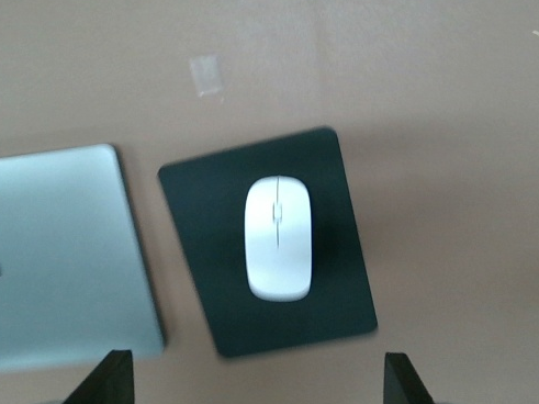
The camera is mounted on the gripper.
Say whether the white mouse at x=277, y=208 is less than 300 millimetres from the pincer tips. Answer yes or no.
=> Yes
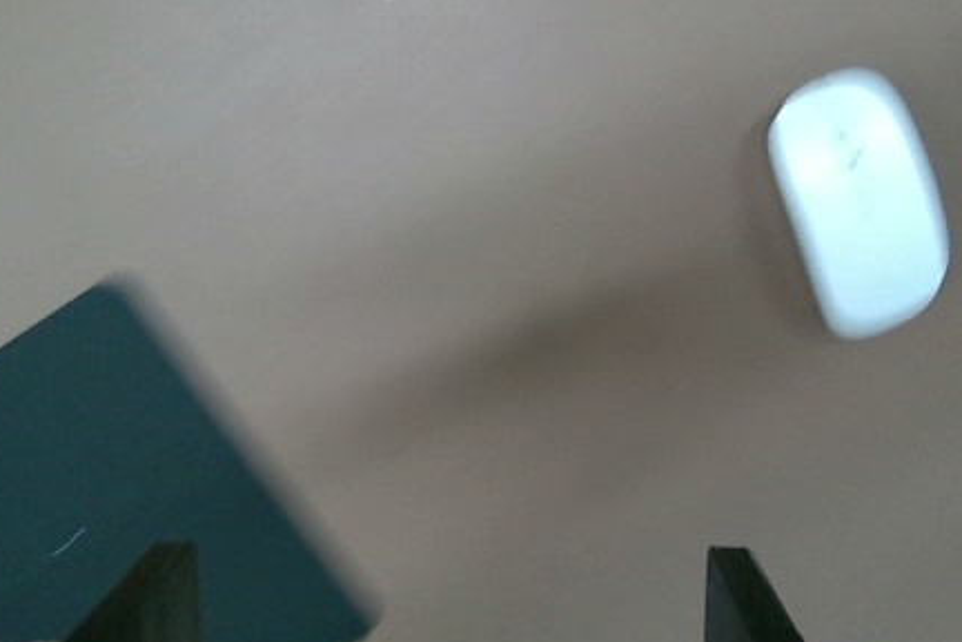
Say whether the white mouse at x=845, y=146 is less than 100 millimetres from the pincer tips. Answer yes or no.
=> No
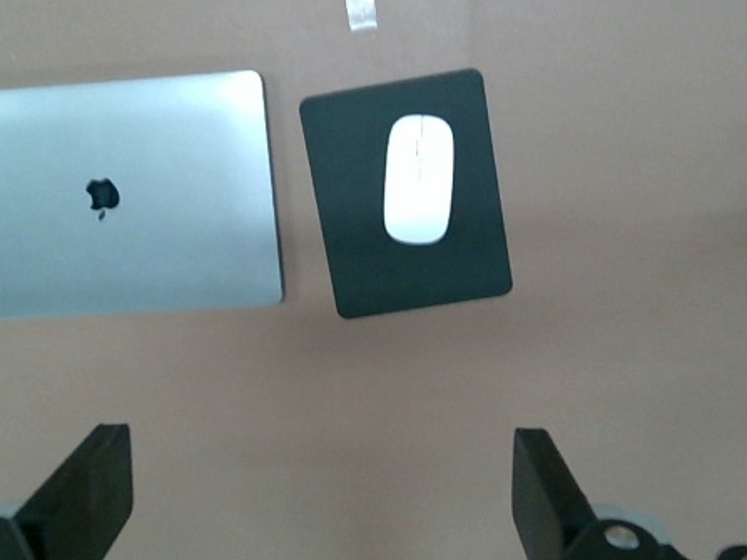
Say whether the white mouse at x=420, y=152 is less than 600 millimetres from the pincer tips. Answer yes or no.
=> Yes
